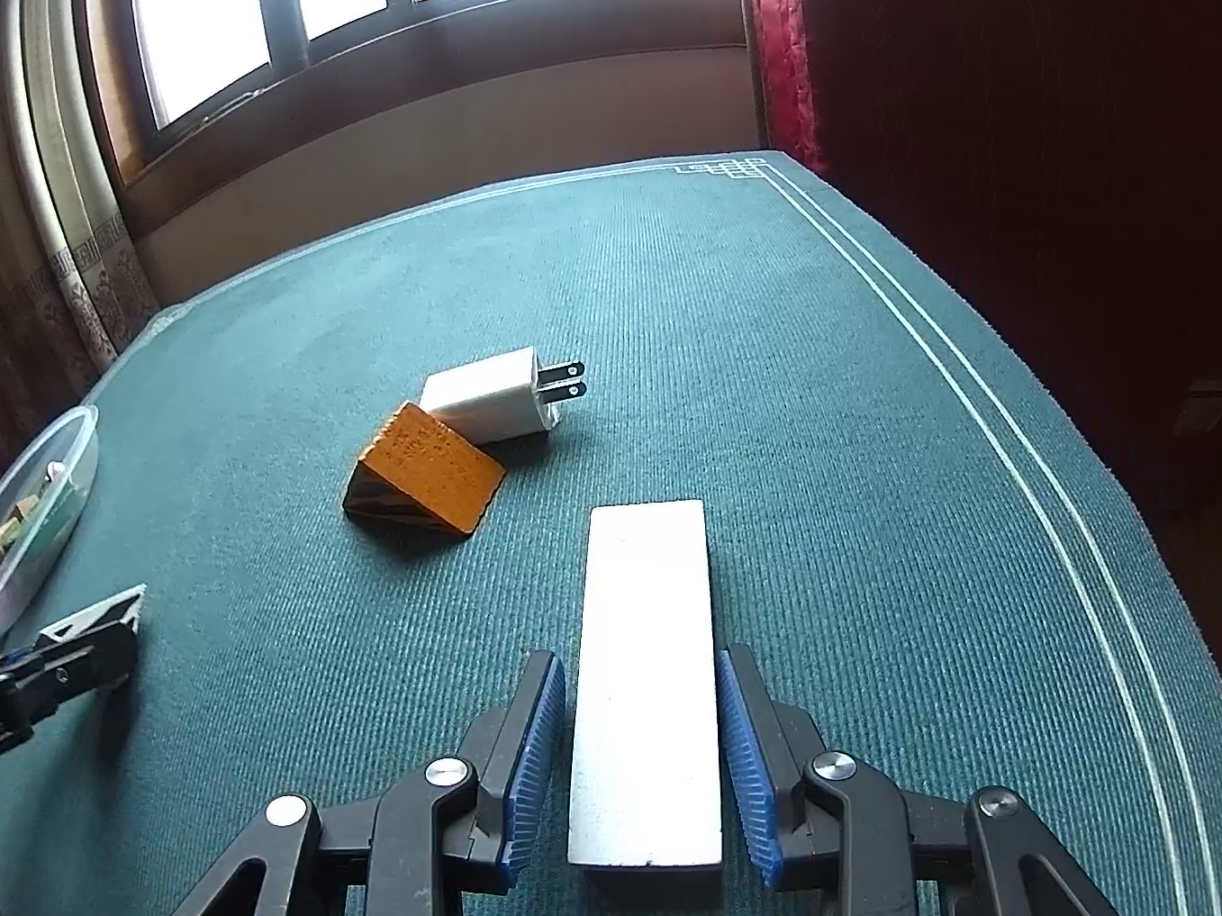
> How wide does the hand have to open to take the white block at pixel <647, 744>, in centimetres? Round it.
3 cm
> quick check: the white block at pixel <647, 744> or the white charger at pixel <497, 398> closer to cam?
the white block
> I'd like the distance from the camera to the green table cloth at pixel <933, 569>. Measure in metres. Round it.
0.14 m
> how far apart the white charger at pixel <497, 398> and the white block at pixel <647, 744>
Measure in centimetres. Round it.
12 cm
